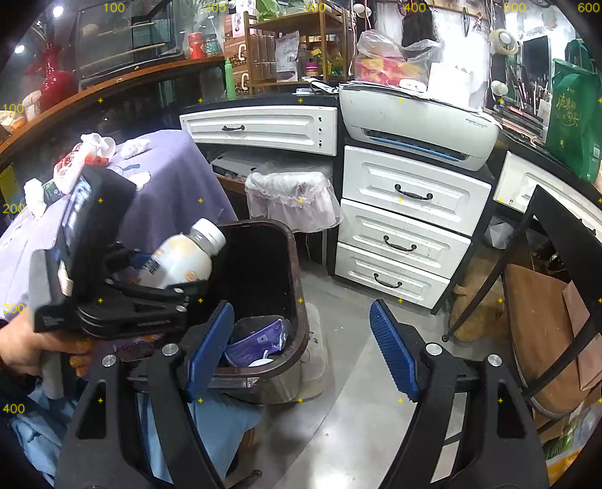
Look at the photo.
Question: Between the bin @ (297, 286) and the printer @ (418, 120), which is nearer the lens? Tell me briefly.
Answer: Pretty sure it's the bin.

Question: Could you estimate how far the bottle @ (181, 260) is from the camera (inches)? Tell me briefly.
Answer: Estimated at 7.8 in.

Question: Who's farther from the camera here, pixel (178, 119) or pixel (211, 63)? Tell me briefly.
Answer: I think pixel (178, 119).

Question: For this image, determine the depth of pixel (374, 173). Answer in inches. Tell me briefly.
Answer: Its depth is about 23.9 in.

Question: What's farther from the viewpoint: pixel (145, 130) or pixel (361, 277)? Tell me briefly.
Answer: Pixel (145, 130) is farther.

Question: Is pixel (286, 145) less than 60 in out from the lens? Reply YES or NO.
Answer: YES

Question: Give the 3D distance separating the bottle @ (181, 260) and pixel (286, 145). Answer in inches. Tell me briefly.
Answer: About 23.7 in.

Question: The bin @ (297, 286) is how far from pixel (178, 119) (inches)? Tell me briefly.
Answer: approx 66.0 in

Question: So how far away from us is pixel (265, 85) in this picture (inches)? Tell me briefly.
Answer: Roughly 31.2 in from the viewpoint.

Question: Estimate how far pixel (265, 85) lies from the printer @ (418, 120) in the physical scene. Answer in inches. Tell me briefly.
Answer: Approximately 26.3 in.

